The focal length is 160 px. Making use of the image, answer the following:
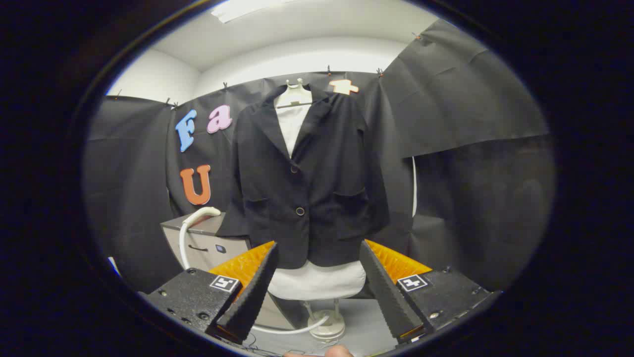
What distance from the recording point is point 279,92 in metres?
0.473

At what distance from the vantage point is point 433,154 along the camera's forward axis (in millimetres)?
666

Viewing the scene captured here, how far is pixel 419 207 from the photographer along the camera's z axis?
0.856 m

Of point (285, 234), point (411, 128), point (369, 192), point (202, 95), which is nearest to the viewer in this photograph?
point (285, 234)

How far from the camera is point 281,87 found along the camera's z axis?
47.5cm

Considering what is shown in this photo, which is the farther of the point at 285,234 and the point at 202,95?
the point at 202,95

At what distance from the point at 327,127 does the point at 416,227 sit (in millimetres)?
877

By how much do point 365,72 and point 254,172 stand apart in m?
1.155

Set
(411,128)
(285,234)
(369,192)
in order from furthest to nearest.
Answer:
(411,128)
(369,192)
(285,234)

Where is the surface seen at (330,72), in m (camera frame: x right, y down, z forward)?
(0.067, -0.901, 0.899)

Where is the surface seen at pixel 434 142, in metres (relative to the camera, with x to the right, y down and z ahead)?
(0.502, -0.196, 0.555)

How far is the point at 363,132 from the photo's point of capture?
1.469 feet

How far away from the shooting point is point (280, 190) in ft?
1.374

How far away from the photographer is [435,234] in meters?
0.680

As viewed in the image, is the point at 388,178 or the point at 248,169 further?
the point at 388,178

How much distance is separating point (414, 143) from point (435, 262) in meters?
0.795

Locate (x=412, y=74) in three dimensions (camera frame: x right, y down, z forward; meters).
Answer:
(0.477, -0.638, 0.537)

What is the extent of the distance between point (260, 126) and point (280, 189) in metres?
0.223

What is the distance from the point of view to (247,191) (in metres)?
0.431

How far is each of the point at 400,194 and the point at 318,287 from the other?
76.8 centimetres

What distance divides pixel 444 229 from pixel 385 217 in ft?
1.573

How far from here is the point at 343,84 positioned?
0.895 metres

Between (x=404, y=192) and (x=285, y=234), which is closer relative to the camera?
(x=285, y=234)
